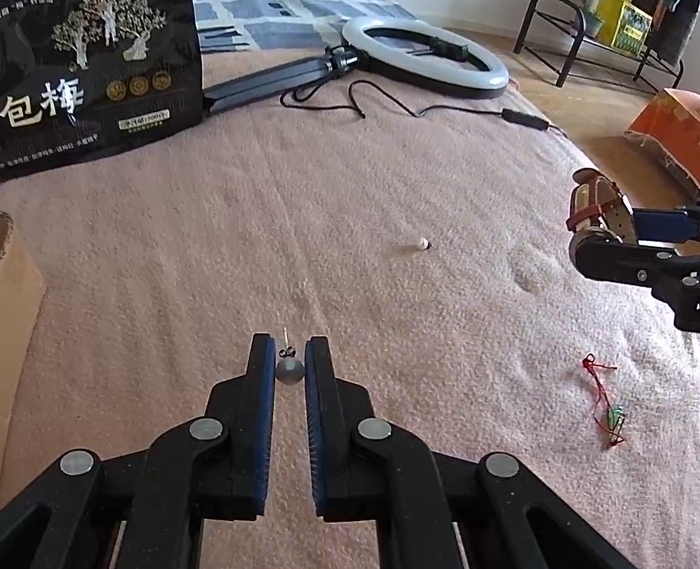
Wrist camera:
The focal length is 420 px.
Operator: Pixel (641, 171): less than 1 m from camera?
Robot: no
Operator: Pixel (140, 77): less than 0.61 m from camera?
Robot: yes
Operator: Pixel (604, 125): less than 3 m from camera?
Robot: yes
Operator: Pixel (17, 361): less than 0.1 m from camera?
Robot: no
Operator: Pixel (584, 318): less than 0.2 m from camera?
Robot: no
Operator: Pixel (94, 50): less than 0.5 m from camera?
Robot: yes
